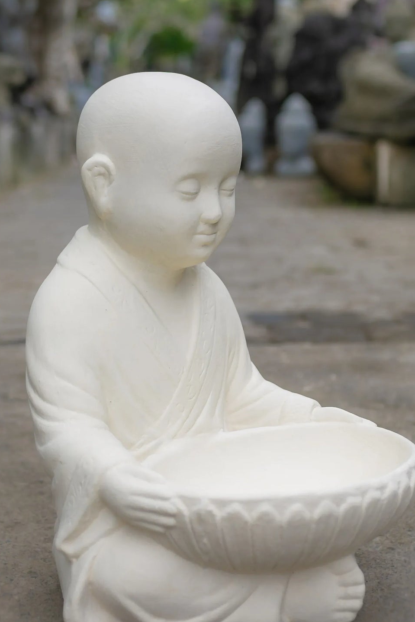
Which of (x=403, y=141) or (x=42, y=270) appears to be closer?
(x=42, y=270)

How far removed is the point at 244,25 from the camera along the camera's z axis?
1387 centimetres

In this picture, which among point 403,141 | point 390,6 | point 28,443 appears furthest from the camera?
point 390,6

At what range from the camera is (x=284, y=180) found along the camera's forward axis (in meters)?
12.2

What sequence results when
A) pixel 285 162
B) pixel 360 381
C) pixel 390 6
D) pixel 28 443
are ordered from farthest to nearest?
pixel 285 162, pixel 390 6, pixel 360 381, pixel 28 443

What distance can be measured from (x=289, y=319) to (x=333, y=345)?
1.83 feet

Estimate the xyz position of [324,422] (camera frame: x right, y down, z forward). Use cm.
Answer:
(25, 23, 225)

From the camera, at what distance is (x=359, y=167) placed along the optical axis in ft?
30.7

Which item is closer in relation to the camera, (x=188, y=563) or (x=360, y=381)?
(x=188, y=563)

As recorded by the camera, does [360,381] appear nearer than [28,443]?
No

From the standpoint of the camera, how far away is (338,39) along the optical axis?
13385 mm

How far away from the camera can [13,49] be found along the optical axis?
538 inches

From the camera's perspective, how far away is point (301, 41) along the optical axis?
44.4ft

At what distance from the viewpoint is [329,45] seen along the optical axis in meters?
13.3

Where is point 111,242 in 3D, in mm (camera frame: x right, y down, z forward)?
(-197, -142, 2186)

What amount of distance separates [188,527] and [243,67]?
12.6 m

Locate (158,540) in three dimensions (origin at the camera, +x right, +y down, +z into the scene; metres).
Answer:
(-0.09, 0.41, 1.95)

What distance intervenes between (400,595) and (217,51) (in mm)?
20698

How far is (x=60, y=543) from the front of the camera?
2.03 meters

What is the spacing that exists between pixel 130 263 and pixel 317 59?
466 inches

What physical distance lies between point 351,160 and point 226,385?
7297 millimetres

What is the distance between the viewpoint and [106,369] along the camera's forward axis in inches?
82.8

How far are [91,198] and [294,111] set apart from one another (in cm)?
1134
